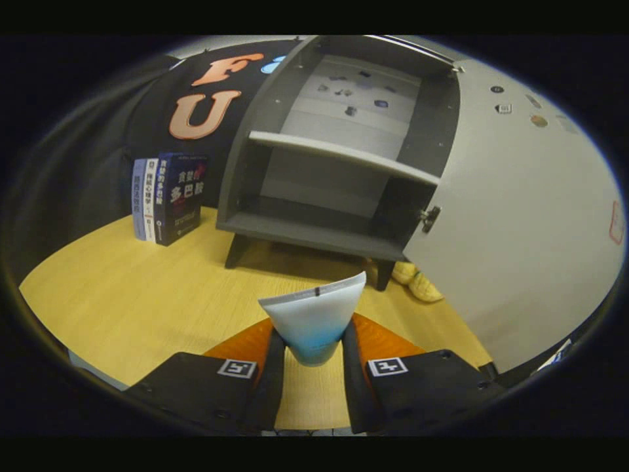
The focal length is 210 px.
What's the range from the camera to the grey cabinet at pixel column 335, row 164 (inches)? No need to be exact. 24
the depth at the spot at column 215, row 279 (inches)? No need to be exact. 14
the depth at the spot at column 276, row 238 (inches)? No need to be exact. 15
is the yellow wooden table at pixel column 152, row 301 further away than 6 in from cam yep
What is the distance between the camera and the spot at column 326, row 104 (inches)? No need to be exact. 21
How far into the scene is the spot at column 131, row 236, counting from the camera (inches)? No need to be exact. 16
Next: the spot at column 173, row 137 or the spot at column 316, row 381, which is closer to the camera? spot at column 316, row 381
Estimate the real-world distance between the spot at column 326, row 104 and the spot at column 276, row 238. I need it in inches. No need to be exact. 20
